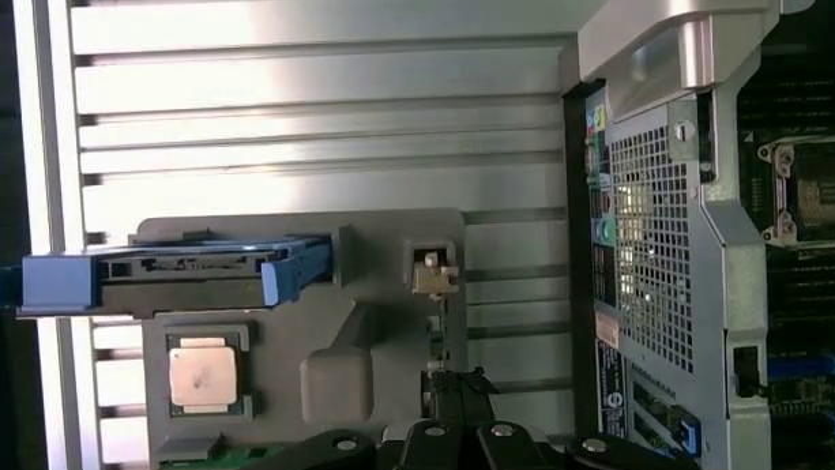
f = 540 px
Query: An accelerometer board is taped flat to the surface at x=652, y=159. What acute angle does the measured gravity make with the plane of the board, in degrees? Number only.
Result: 0
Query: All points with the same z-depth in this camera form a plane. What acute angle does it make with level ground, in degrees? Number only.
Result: 3
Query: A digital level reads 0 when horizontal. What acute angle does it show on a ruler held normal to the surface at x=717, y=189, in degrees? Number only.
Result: 84
